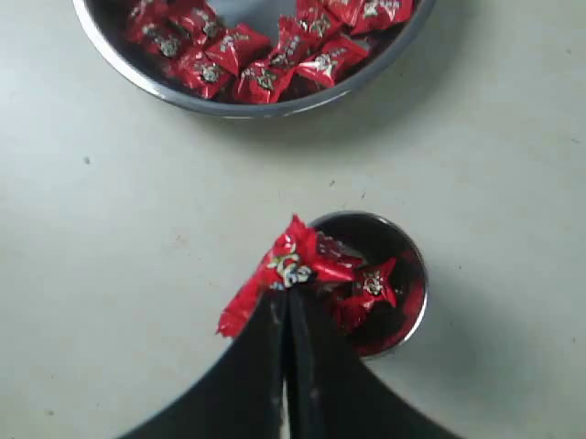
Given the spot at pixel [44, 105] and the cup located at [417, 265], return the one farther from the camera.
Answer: the spot at pixel [44, 105]
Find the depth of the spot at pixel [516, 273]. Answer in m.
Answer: 0.274 metres
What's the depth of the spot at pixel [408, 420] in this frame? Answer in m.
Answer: 0.063 metres
